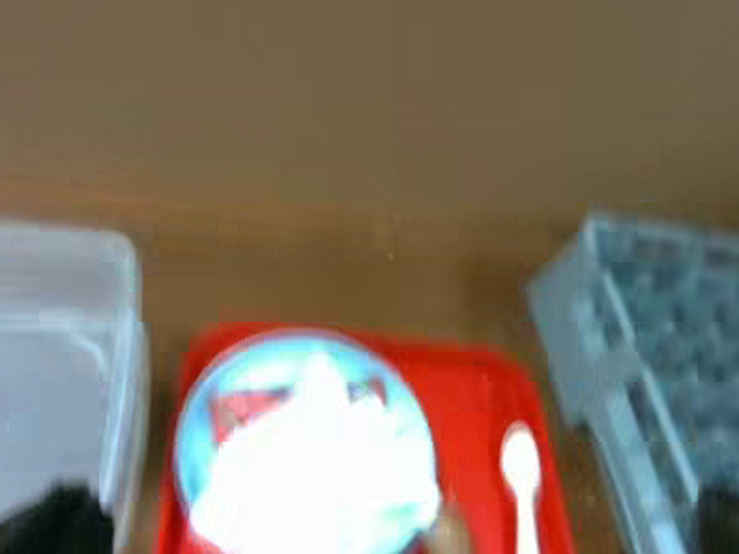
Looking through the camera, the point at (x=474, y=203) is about 62.9 cm away.
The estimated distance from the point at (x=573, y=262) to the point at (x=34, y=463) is 45.7 cm.
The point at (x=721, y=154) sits 62.3 cm from the camera.
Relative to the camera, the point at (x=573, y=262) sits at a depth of 55.6 cm.
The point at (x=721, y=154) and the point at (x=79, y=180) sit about 63.0 cm from each other.
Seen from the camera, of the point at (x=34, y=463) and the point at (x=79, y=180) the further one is the point at (x=79, y=180).
